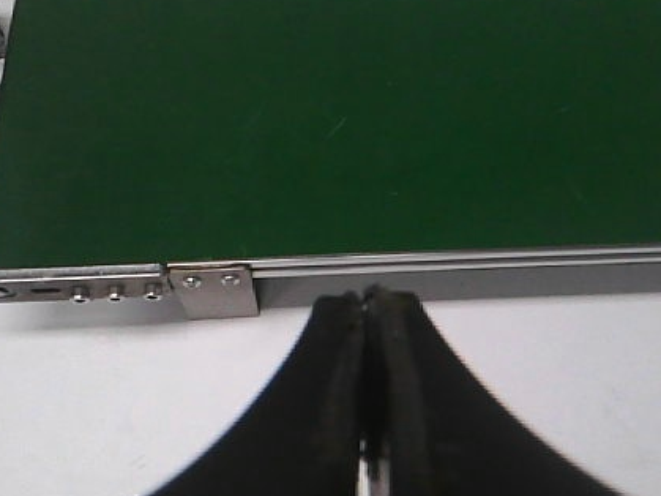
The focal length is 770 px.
[request] Compute the norm of the vector from the spot at x=22, y=330 to the spot at x=625, y=390. Use meters.
[reply] around 0.29 m
[request] So how far away from us is the spot at x=286, y=321 in this picture? Use meters.
[reply] around 0.38 m
[request] depth of the spot at x=631, y=463
Use meters.
[reply] around 0.36 m
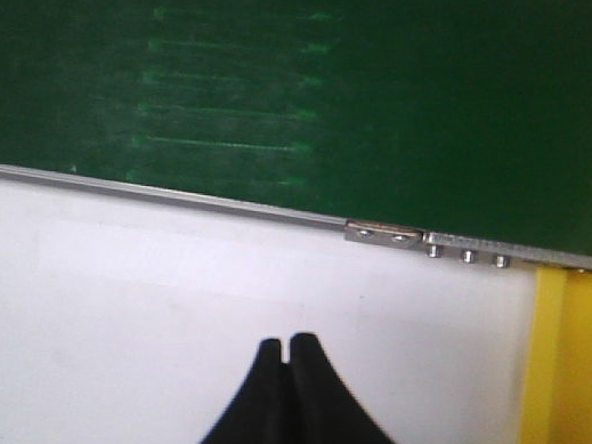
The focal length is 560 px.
[request] Compute the norm of the vector from the spot at x=111, y=247 to the spot at x=478, y=144. Use meters.
[reply] around 0.20 m
[request] So how far away from us is the spot at x=9, y=394 in this picture? Use meters.
[reply] around 0.31 m
[request] depth of the spot at x=3, y=327
Use meters.
[reply] around 0.31 m
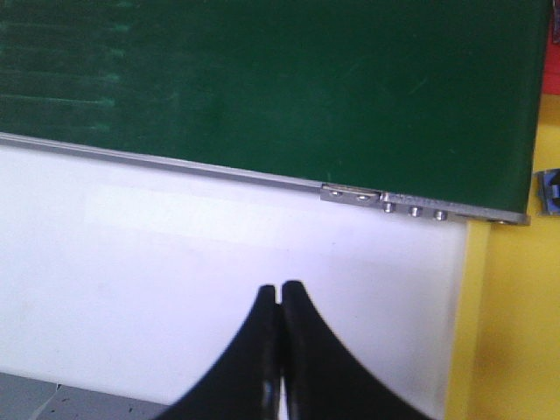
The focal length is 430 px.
[request] Compute the norm of the vector from the spot at x=309, y=141 to the spot at x=394, y=284. Use meters.
[reply] around 0.13 m
[request] So how far away from us is the spot at x=331, y=27 in this picture? Use meters.
[reply] around 0.25 m
[request] depth of the spot at x=394, y=284
Use meters.
[reply] around 0.30 m
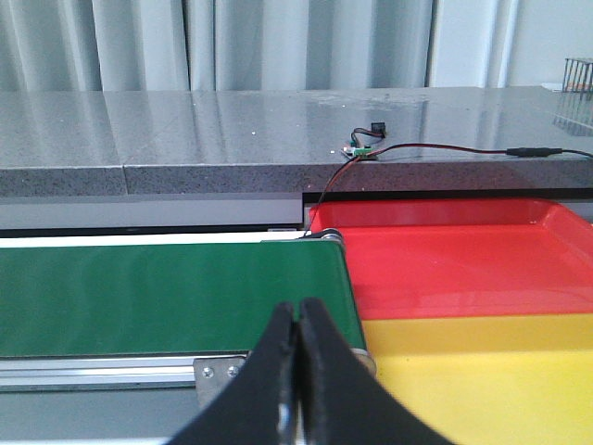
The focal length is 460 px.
[request] Compute the norm of the vector from the spot at x=67, y=291 to the spot at x=510, y=322. Use meters.
[reply] around 0.36 m
[request] So how far away from us is the spot at x=510, y=322 in this picture? Use meters.
[reply] around 0.38 m
[request] depth of the spot at x=529, y=230
Use meters.
[reply] around 0.60 m
